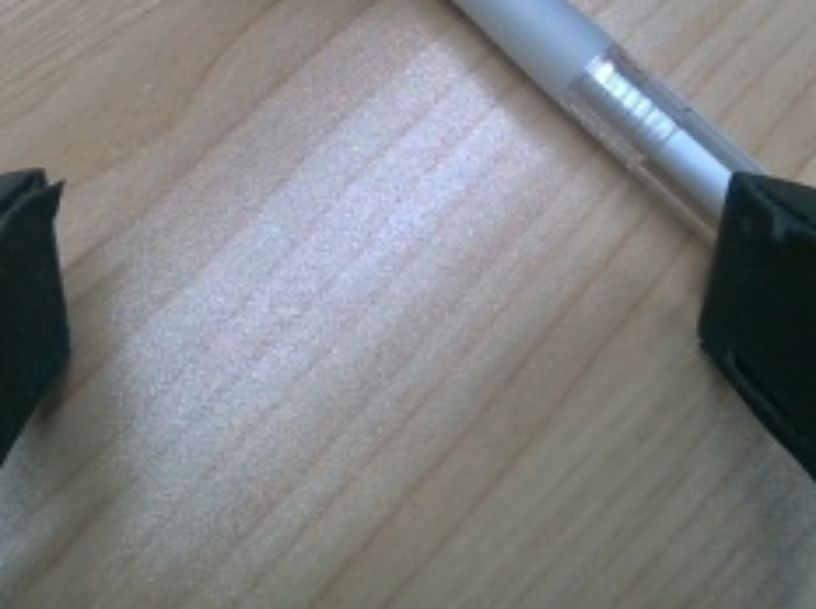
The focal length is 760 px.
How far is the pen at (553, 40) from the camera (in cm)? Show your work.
Real size: about 1.1 cm
Endpoints: (527, 70), (580, 10)
Size in pixels = sqrt((580 - 527)^2 + (70 - 10)^2) = 80 px
Distance = focal length * real size / size in pixels = 760 * 1.1 / 80 = 10.5 cm
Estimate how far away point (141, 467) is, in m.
0.093
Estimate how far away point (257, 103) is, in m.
0.115
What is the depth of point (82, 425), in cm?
9.5
